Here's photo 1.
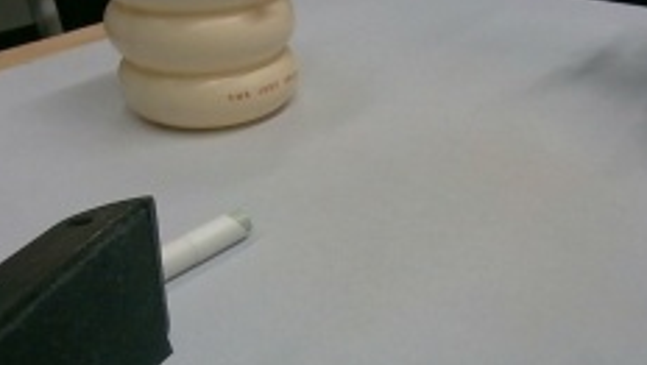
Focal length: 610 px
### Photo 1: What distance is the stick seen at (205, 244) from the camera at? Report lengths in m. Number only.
0.249

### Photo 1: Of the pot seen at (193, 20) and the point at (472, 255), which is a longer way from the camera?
pot seen at (193, 20)

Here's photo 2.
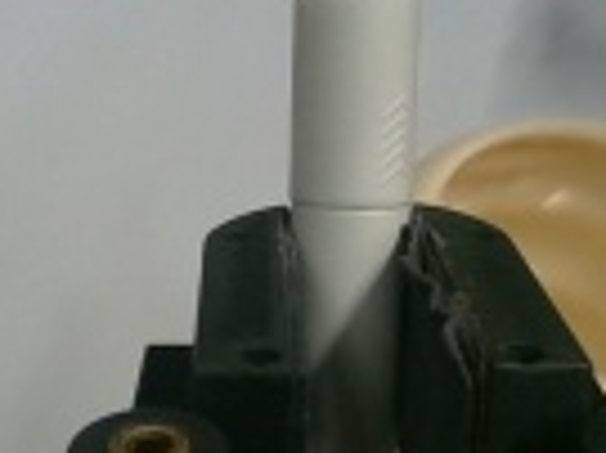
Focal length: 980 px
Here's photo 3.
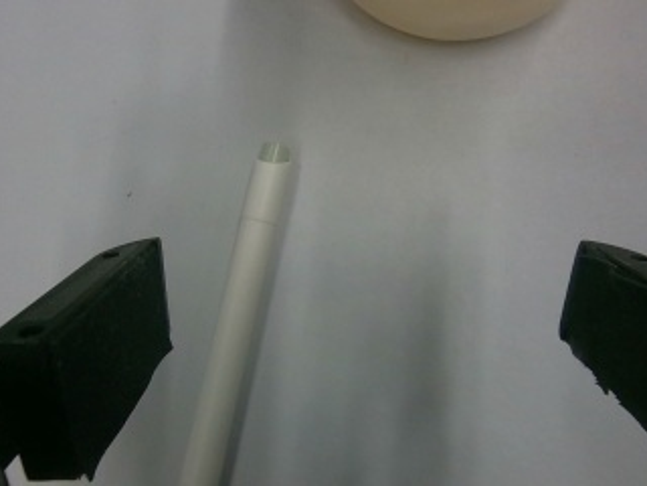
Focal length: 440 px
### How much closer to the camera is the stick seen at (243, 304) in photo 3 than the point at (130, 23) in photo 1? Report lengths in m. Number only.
0.181

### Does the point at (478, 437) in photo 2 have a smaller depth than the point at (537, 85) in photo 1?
Yes.

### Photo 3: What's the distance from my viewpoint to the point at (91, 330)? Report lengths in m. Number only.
0.069

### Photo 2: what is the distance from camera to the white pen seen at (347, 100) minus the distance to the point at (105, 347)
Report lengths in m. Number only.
-0.224

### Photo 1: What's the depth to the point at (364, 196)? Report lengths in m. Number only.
0.290

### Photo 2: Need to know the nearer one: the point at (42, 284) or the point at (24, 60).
point at (42, 284)

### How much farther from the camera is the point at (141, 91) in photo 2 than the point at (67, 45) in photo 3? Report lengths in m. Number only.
0.216

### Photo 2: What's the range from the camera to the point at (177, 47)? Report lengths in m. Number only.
0.415

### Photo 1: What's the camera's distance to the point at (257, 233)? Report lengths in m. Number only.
0.270

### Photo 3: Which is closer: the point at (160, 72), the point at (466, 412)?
point at (466, 412)

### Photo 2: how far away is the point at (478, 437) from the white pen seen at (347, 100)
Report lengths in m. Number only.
0.031

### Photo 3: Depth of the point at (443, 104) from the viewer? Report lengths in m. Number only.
0.160

